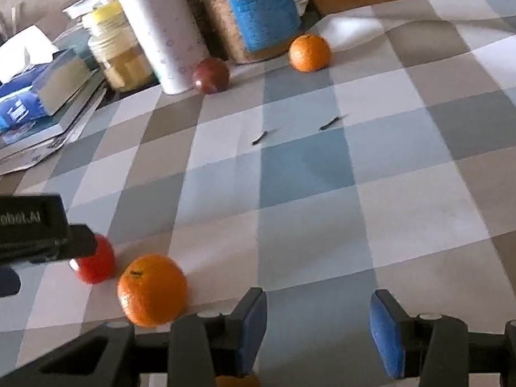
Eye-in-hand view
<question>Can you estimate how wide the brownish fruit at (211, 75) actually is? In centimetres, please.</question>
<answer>3.7 centimeters wide.</answer>
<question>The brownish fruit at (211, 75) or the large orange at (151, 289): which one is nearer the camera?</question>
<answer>Looks like the large orange.</answer>
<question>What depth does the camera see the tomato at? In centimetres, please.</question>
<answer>The camera is 24.8 centimeters from the tomato.</answer>
